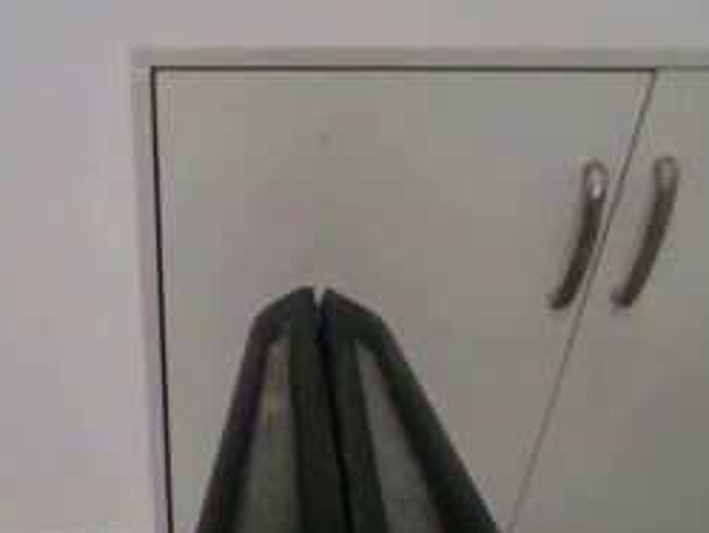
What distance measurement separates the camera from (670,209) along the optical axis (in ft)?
1.727

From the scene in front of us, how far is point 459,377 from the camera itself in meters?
0.581

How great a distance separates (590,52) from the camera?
1.543ft

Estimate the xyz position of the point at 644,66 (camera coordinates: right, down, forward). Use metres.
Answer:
(0.137, -0.094, 0.480)

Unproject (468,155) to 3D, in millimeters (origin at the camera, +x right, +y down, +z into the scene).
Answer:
(55, -55, 489)

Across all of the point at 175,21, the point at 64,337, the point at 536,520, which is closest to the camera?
the point at 175,21

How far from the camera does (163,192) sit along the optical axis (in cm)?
45.9

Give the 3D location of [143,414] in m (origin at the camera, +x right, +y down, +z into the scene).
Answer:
(-0.216, 0.151, 0.924)

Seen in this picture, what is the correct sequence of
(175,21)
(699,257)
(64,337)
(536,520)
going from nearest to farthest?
(175,21) → (699,257) → (536,520) → (64,337)

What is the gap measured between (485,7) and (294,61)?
12.1cm

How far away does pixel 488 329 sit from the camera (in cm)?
56.2

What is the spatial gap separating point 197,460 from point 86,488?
466 millimetres

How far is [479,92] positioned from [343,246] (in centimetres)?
10.3

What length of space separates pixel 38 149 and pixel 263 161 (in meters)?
0.351

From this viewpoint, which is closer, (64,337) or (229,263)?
(229,263)

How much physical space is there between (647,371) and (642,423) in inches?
1.85

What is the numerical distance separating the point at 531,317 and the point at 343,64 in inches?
7.98

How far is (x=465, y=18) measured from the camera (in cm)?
48.6

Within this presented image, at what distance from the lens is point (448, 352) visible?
22.29 inches

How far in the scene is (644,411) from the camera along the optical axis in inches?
24.74

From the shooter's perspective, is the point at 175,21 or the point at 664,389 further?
the point at 664,389

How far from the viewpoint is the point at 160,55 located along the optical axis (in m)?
0.421

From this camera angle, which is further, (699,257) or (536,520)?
(536,520)
